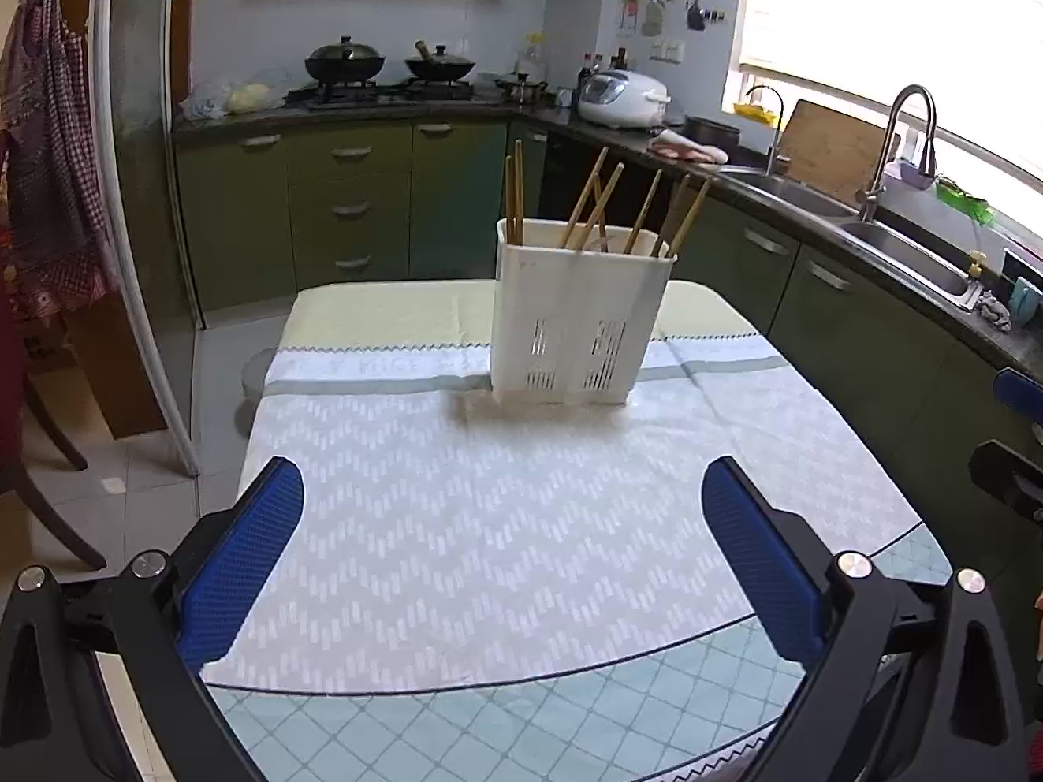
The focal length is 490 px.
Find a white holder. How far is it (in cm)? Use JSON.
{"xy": [579, 316], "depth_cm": 39.4}
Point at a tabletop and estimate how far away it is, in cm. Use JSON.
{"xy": [505, 545], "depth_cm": 31.7}
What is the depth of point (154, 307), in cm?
102.2
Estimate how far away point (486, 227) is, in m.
2.063
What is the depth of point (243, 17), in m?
1.530
